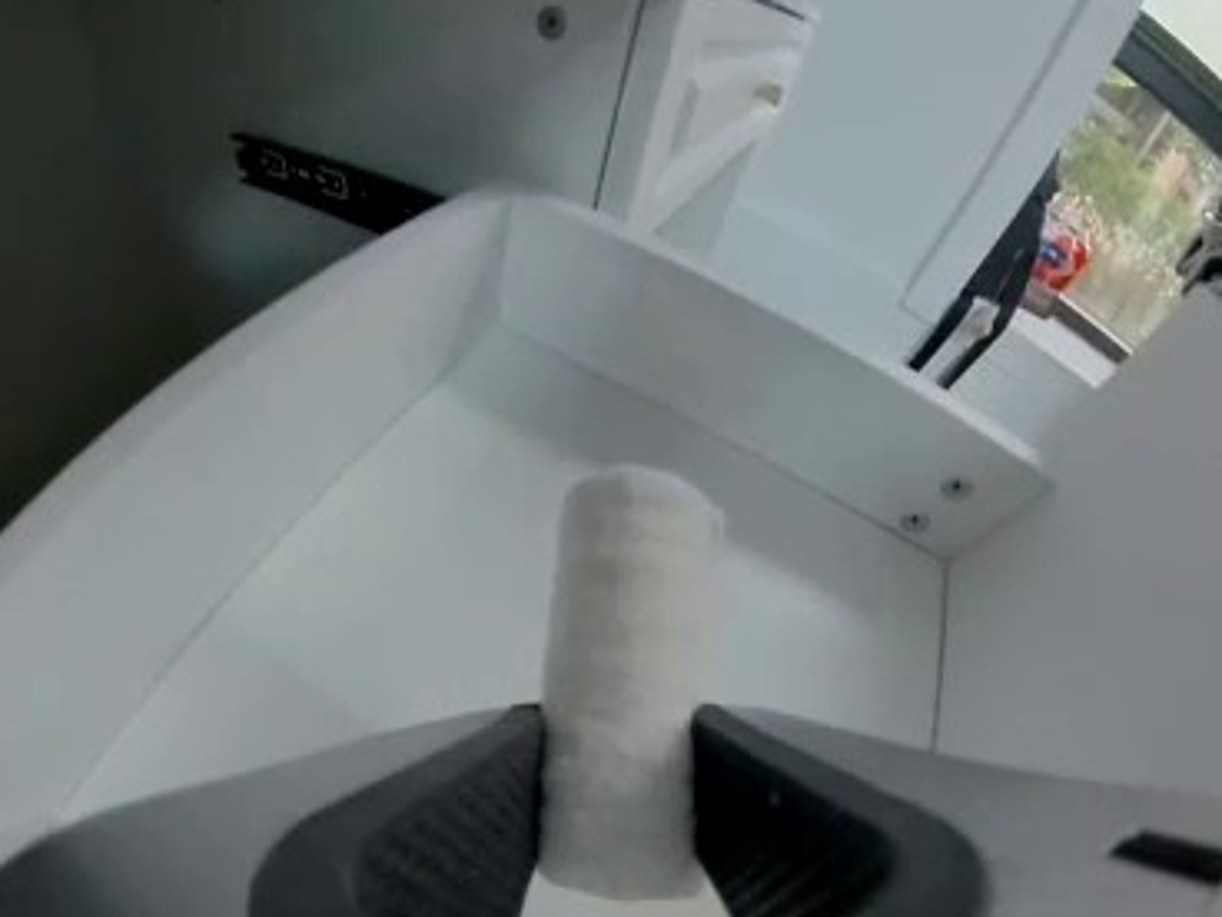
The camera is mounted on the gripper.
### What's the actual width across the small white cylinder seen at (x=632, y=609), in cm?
about 3.4 centimetres

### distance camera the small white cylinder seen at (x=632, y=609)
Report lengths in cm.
about 10.6 centimetres

